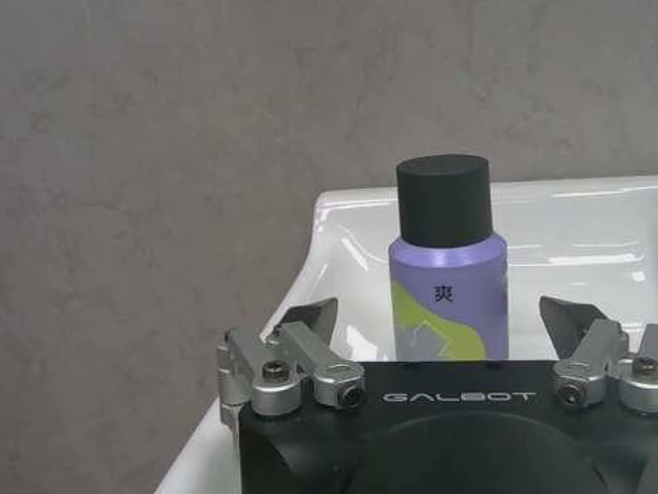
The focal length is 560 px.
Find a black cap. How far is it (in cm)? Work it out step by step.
Position in the image: (443, 189)
Opposite edges: (400, 204), (489, 198)
Span in the image = sqrt((489 - 400)**2 + (204 - 198)**2) = 89 px
Actual span ~ 3.1 cm
Depth = focal length * actual span / span in the image = 560 * 3.1 / 89 = 19.5 cm
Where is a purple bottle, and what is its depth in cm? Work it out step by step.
Position in the image: (449, 256)
Opposite edges: (389, 258), (506, 256)
Span in the image = sqrt((506 - 389)**2 + (258 - 256)**2) = 117 px
Actual span ~ 4.2 cm
Depth = focal length * actual span / span in the image = 560 * 4.2 / 117 = 20.1 cm
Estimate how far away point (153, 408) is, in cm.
44.6
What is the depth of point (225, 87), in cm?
37.5
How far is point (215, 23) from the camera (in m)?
0.364
